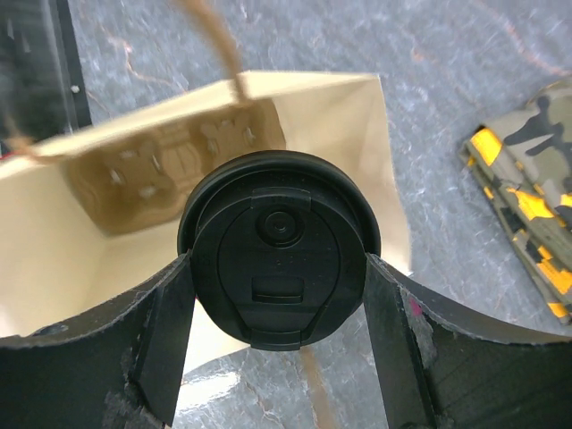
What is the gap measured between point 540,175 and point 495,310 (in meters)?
0.16

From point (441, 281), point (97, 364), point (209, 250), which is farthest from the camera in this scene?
point (441, 281)

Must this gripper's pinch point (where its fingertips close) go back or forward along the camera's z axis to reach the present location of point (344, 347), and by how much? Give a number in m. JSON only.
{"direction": "forward", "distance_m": 0.242}

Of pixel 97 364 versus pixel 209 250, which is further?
pixel 209 250

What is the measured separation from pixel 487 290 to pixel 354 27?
0.39 m

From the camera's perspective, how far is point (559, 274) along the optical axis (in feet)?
1.31

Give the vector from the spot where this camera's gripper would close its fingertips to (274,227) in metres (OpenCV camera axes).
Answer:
(-0.002, -0.016, -0.016)

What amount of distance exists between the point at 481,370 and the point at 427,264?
1.252 ft

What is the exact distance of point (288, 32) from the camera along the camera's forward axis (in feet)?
1.56

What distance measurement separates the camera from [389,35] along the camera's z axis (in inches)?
18.97

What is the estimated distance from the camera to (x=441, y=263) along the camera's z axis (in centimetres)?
41.7

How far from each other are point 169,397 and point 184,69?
0.44 meters

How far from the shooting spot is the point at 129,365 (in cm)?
8.3

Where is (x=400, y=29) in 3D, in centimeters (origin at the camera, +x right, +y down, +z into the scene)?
(16.3, -26.1, 48.5)

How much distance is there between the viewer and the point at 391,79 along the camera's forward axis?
0.47 meters

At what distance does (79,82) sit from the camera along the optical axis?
44.5 centimetres

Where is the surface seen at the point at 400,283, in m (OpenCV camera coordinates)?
(0.036, 0.021, 0.107)

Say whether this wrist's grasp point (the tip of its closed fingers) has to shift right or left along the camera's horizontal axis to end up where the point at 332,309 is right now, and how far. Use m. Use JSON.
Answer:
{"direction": "right", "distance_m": 0.022}

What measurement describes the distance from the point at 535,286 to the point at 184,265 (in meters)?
0.45

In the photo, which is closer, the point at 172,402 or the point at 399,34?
the point at 172,402

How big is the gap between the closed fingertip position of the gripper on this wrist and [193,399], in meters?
0.30

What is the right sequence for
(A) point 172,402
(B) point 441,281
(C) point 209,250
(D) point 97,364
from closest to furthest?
(D) point 97,364
(A) point 172,402
(C) point 209,250
(B) point 441,281

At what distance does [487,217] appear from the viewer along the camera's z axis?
432 mm

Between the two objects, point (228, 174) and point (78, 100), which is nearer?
point (228, 174)

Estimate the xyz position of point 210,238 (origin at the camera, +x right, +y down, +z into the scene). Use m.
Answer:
(-0.028, 0.009, 0.133)

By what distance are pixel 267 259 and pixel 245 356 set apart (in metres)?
0.28

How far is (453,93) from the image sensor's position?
467 mm
